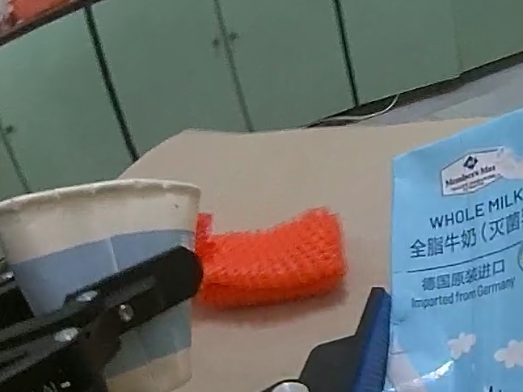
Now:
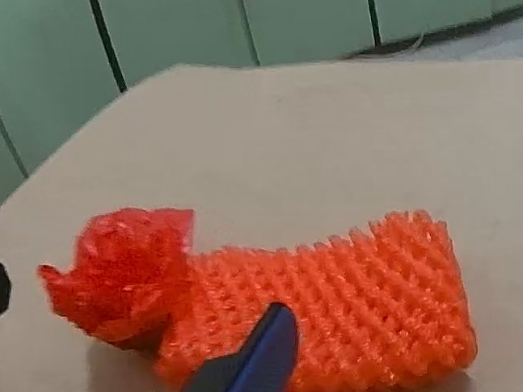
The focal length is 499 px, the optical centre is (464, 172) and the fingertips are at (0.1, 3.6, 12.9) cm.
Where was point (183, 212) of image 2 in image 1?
[206, 214]
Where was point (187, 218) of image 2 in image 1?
[208, 217]
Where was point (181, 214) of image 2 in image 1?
[205, 215]
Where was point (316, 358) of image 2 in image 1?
[262, 274]
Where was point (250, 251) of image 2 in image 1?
[242, 233]
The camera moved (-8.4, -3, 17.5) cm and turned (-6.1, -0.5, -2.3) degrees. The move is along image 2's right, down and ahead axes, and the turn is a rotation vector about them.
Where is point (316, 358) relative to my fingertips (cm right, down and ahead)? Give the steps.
Match in image 1: (262, 274)
Lens distortion: large, but it has little effect on this depth
Corrected for the turn = (262, 274) rotated by (6.1, 0.5, 2.3) degrees = (267, 211)
Parallax in y = 211 - 358 = -147 px
Pixels from centre = 211 - 172 = 39 px
Depth = (focal length * move down - pixels from centre * move ahead) / parallax = (499 * (-3) - 39 * 17.5) / (-147) = (-1497 - 682.5) / (-147) = -2179.5 / (-147) = 14.8 cm
Right of the camera ~ -4.8 cm
Down from the camera ~ 6.0 cm
From the fingertips = (right, down, depth) - fingertips = (-4.8, 6.0, 14.8) - (0.1, 3.6, 12.9) = (-4.9, 2.4, 1.9) cm
Is that point where the fingertips would close? no
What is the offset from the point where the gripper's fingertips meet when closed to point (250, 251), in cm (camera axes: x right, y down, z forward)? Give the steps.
Match in image 1: (242, 233)
Lens distortion: large, but it has little effect on this depth
Corrected for the turn = (242, 233) rotated by (6.1, 0.5, 2.3) degrees = (247, 171)
Parallax in y = 171 - 251 = -80 px
Pixels from centre = 171 - 172 = -1 px
Depth = (focal length * move down - pixels from centre * move ahead) / parallax = (499 * (-3) - (-1) * 17.5) / (-80) = (-1497 - (-17.5)) / (-80) = -1479.5 / (-80) = 18.5 cm
Right of the camera ~ -8.6 cm
Down from the camera ~ 3.2 cm
From the fingertips = (right, down, depth) - fingertips = (-8.6, 3.2, 18.5) - (0.1, 3.6, 12.9) = (-8.7, -0.4, 5.6) cm
Is that point where the fingertips would close? no
